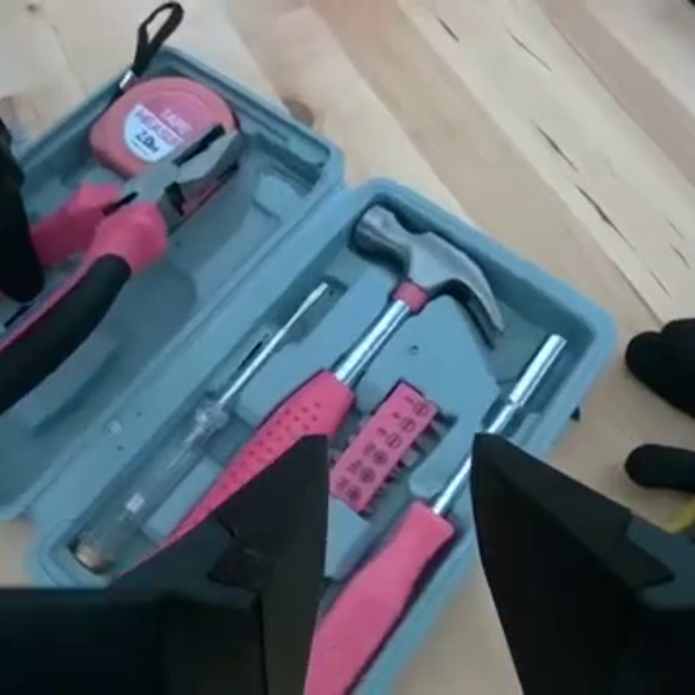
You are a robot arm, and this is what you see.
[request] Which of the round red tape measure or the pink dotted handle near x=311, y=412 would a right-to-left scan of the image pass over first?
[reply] the pink dotted handle
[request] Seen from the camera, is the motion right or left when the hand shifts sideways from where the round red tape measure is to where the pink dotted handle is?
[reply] right
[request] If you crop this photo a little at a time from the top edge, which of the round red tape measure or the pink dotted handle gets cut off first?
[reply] the round red tape measure
